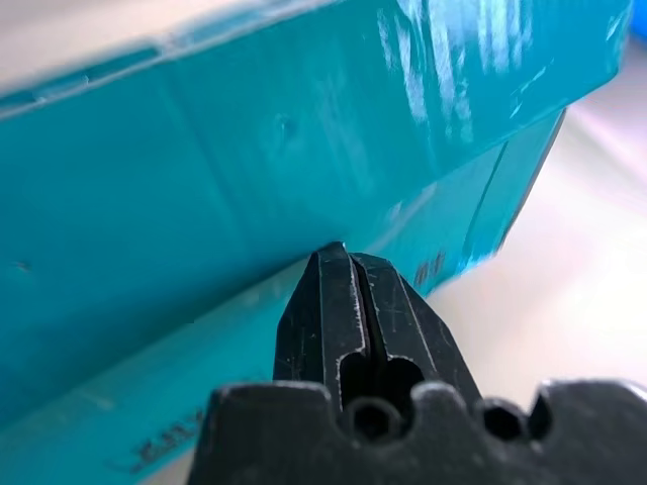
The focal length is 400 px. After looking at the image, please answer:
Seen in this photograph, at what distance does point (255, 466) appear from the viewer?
43mm

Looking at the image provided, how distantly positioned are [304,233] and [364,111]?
0.097ft

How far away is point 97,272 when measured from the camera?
7.2 centimetres

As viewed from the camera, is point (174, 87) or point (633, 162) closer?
point (174, 87)

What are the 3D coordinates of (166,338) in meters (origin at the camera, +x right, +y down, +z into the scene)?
(-0.032, 0.020, 0.084)

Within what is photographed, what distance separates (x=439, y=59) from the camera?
88 mm

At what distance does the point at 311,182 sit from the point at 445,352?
0.043 m

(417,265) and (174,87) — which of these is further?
(417,265)

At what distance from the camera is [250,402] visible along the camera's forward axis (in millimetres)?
49

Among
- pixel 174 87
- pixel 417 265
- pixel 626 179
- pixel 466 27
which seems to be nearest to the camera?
pixel 174 87

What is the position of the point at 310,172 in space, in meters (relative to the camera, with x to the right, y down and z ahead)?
(-0.001, -0.015, 0.085)

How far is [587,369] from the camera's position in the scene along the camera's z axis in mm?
177

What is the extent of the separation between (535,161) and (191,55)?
5.16 inches

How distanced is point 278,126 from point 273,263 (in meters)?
0.030

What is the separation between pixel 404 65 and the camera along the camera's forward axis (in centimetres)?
8.5

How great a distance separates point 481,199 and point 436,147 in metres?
0.055

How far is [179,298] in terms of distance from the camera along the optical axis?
81 mm

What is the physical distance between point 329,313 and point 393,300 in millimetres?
12

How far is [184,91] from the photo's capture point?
0.215ft

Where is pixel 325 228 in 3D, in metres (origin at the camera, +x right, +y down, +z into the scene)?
(0.002, -0.003, 0.093)

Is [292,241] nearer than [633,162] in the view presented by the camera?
Yes

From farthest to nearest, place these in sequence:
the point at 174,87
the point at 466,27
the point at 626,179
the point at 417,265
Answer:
the point at 626,179
the point at 417,265
the point at 466,27
the point at 174,87

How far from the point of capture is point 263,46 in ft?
0.227
